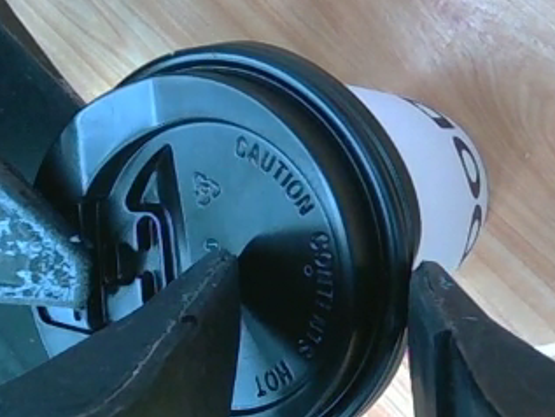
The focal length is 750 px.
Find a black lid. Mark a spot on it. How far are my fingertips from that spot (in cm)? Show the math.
Where the fingertips would meet: pixel (323, 269), depth ≈ 14.9 cm
Black lid: pixel (228, 155), depth ≈ 14.5 cm
Forward = object depth − fingertip depth = 14.5 − 14.9 = -0.4 cm
Right of the fingertips ≈ -1.8 cm
Down from the fingertips ≈ -2.2 cm
Straight-line distance = √(forward² + right² + down²) = √((-0.4)² + (-1.8)² + (-2.2)²) = 2.9 cm
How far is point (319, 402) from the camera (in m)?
0.139
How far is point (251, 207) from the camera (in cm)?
14.4
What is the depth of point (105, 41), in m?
0.306
